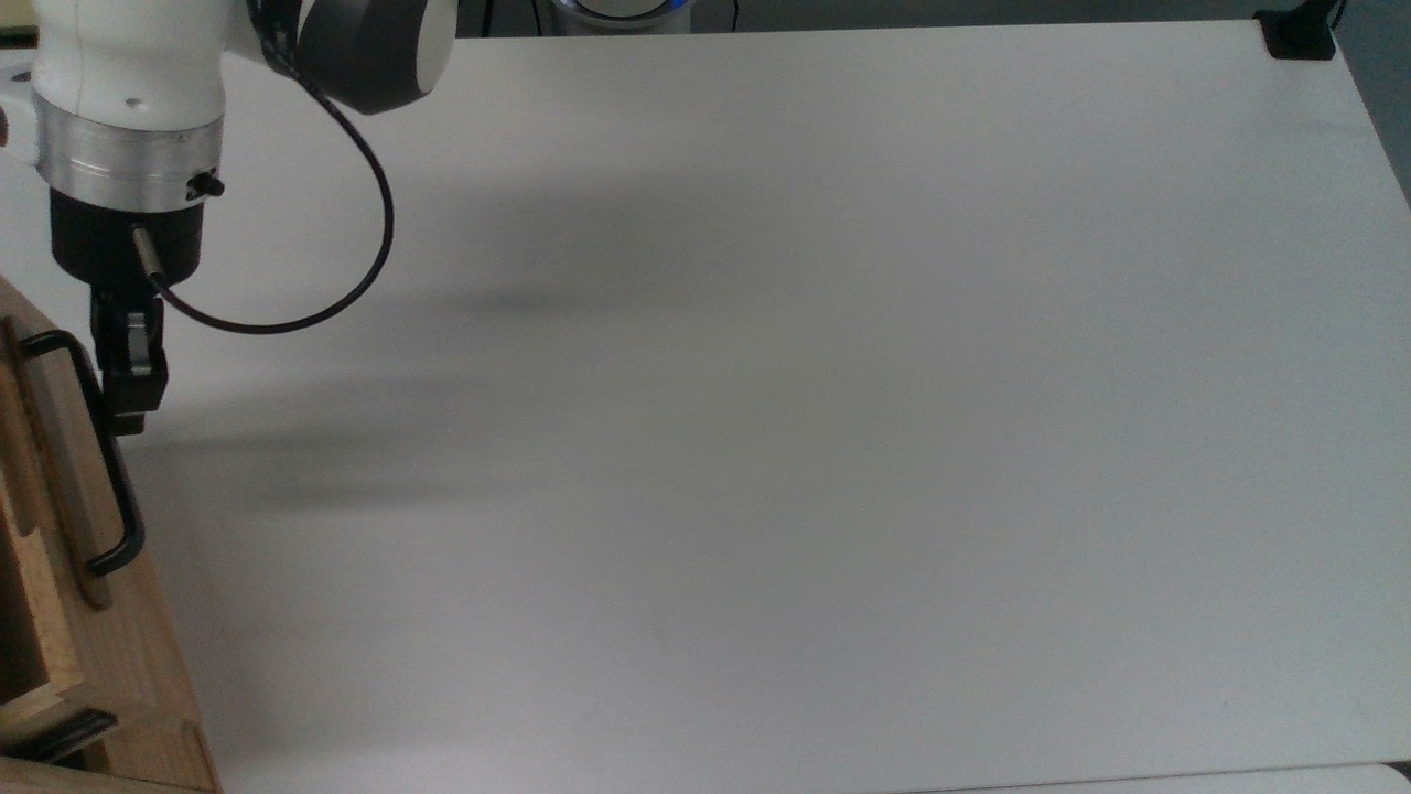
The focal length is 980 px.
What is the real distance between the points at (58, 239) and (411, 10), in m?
0.23
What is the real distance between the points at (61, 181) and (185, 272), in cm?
8.1
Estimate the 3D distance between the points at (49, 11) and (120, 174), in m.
0.08
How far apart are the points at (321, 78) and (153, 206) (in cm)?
11.1
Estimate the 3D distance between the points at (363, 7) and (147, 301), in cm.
20.4
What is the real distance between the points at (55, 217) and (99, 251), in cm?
2.8
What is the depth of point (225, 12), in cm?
48.2
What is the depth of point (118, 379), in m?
0.54
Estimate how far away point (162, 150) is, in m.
0.49
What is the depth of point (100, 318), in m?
0.56
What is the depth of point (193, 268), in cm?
56.4
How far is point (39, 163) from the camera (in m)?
0.50
